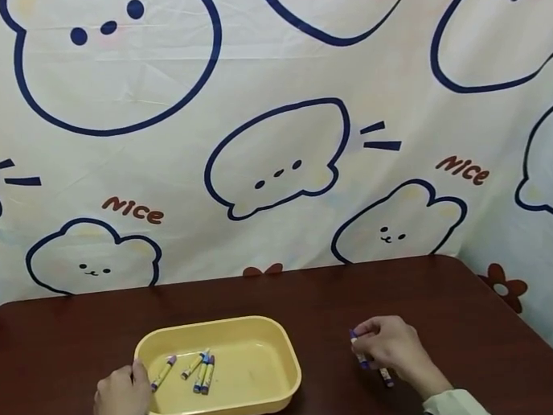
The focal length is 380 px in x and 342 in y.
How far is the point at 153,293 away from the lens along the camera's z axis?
0.775 m

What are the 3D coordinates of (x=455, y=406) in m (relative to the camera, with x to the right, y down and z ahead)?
(0.187, 0.235, 0.434)

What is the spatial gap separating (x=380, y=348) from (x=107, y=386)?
366mm

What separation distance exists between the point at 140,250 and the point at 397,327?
44.8 centimetres

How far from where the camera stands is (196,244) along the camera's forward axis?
0.735 metres

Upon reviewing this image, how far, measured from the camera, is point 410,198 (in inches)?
31.55

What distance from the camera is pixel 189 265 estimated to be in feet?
2.517

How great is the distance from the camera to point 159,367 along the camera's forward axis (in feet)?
1.923

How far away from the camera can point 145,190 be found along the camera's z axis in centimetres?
61.8

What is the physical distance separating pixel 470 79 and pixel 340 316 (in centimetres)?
48.7

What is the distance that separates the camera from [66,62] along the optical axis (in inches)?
18.95

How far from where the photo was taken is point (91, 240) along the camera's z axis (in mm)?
647

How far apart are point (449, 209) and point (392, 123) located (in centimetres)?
25.0

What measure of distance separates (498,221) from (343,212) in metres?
0.316

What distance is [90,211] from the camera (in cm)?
61.4

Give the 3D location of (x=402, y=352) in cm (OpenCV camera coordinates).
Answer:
(15.3, 20.1, 50.0)

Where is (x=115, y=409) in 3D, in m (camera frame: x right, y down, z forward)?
(-0.202, 0.286, 0.445)
